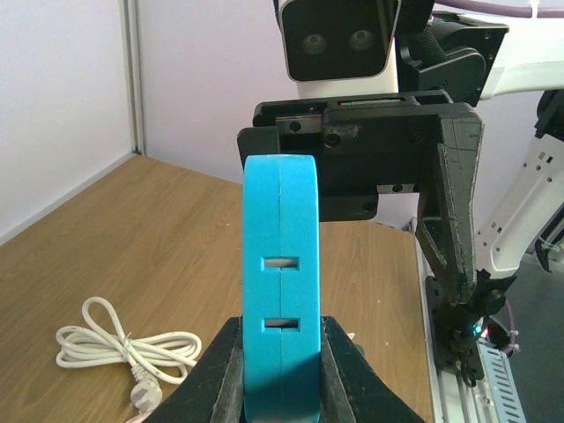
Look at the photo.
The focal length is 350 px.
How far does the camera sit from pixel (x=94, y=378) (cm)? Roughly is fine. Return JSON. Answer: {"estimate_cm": 42}
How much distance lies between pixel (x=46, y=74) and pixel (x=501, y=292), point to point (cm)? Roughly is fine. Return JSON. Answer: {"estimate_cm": 81}
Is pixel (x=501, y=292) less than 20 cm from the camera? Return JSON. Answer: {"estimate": false}
